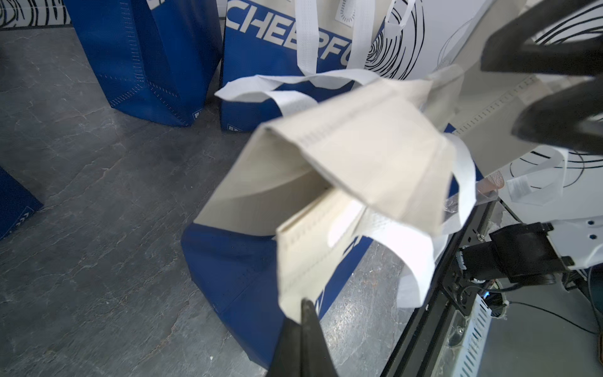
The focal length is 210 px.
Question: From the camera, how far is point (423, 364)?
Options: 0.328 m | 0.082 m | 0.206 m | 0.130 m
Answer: 0.328 m

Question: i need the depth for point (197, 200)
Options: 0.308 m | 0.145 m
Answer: 0.308 m

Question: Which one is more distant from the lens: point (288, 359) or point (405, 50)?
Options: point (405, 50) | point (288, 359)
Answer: point (405, 50)

